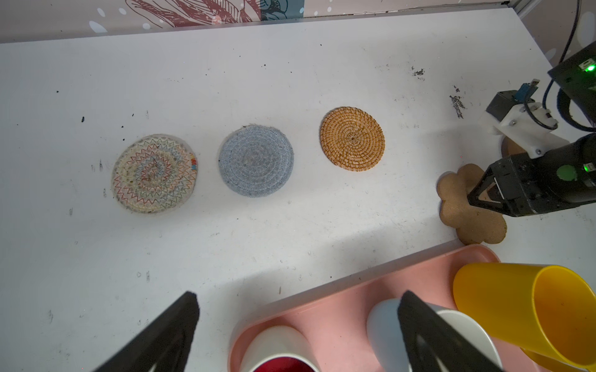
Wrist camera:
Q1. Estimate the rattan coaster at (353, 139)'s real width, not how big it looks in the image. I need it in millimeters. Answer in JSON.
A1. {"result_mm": 108}

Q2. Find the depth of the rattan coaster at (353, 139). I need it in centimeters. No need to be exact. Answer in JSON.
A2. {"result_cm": 34}

